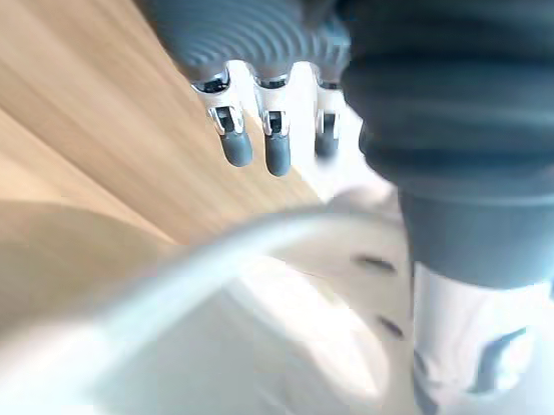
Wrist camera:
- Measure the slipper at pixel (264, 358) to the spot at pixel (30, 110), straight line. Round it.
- The distance is about 11 centimeters.
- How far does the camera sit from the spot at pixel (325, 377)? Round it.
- That's 13 centimeters.
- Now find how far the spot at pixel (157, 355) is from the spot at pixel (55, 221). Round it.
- Estimated: 6 centimeters.
